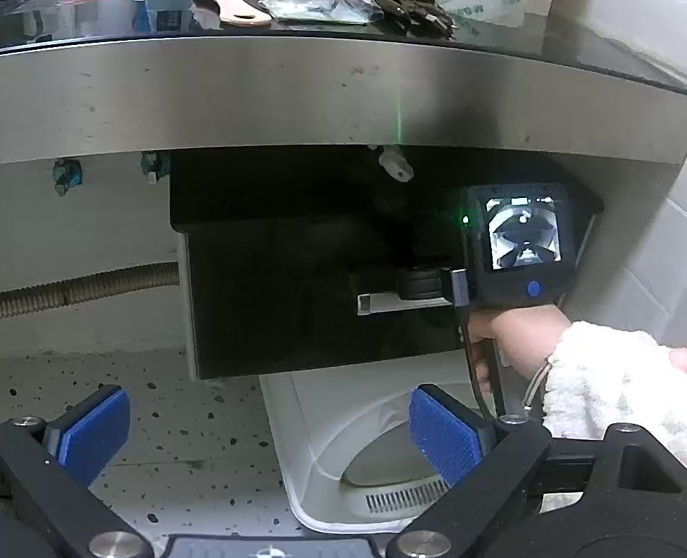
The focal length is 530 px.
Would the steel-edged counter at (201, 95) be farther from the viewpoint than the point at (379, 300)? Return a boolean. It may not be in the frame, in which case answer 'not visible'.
false
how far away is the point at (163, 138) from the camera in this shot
I'd say 28.6 cm.
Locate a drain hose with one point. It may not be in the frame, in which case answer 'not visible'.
(46, 295)
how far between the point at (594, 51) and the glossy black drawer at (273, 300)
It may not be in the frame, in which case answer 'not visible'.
roughly 37.6 cm
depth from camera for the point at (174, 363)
The point at (174, 363) sits about 103.1 cm away.
